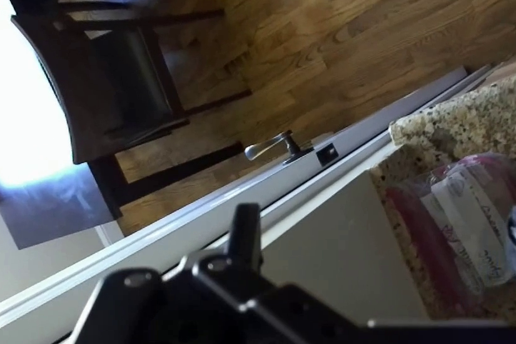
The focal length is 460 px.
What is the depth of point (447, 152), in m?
0.660
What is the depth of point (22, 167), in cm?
194.9
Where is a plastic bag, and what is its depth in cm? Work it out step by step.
Position in the image: (452, 202)
Endpoints: (443, 166), (503, 282)
Size in the image = √((503 − 443)² + (282 − 166)²) = 131 px
Real size ≈ 17.2 cm
Depth = focal length × real size ÷ size in the image = 460 × 17.2 ÷ 131 = 60.4 cm
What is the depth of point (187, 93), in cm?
229.6
